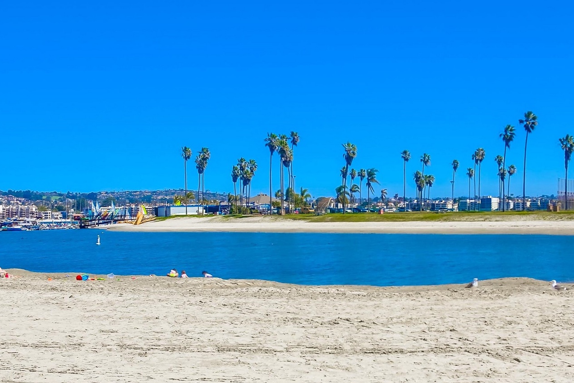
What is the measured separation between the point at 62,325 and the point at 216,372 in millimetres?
5311

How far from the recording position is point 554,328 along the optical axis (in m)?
11.0

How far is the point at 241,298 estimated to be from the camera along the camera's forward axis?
53.0 feet

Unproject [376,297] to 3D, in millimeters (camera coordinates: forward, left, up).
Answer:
(15974, -2508, -2971)

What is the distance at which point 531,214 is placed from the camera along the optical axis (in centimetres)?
7053

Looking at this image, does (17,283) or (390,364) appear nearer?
(390,364)

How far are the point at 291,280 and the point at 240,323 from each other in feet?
38.7

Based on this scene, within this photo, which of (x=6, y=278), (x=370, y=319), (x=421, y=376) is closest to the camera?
(x=421, y=376)

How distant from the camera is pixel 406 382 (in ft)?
25.7

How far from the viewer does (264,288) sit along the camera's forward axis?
61.7ft

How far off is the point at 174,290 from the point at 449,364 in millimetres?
11695

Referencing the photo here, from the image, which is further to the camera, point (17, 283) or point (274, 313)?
point (17, 283)

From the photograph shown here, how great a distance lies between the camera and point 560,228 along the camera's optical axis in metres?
55.7

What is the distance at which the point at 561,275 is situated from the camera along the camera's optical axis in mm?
22892

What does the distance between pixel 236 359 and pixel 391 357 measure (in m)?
2.46

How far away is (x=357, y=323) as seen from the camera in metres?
12.0

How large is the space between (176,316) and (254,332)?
2.74m

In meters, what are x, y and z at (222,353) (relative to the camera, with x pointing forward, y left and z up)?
(9.69, 1.08, -2.70)

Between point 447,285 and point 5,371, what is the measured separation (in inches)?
586

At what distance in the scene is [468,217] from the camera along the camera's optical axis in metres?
73.6

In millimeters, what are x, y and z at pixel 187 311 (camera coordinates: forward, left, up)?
(13887, 2366, -2880)

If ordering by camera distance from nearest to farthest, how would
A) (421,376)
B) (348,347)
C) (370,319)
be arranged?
(421,376) < (348,347) < (370,319)

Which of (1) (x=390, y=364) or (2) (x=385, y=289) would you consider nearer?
(1) (x=390, y=364)
